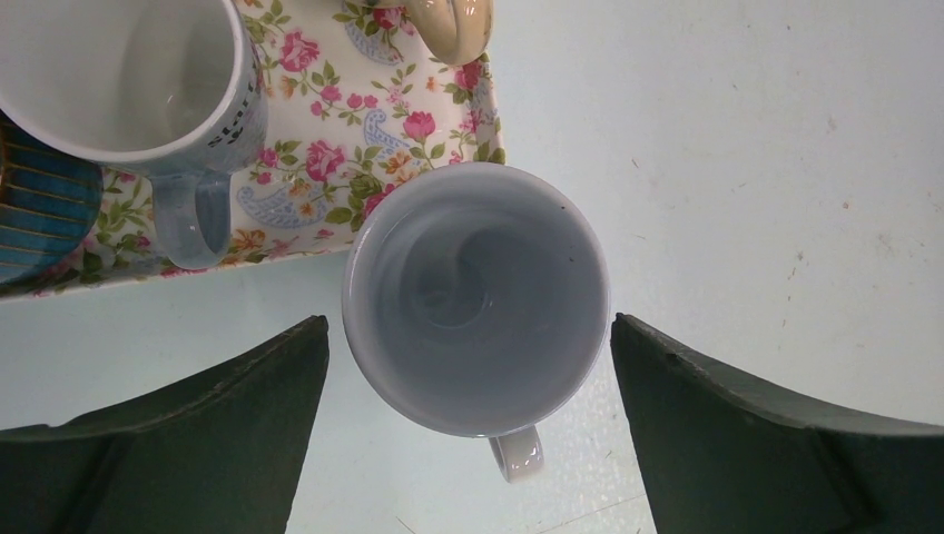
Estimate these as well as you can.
Input: If the gripper must move toward the blue cup at x=50, y=183, should it shift right or left in this view?
Output: left
Input: If x increases rightward in the image, is the image x of the blue cup at x=50, y=183 minus the image x of the mug at x=502, y=361 positive or negative?
Output: negative
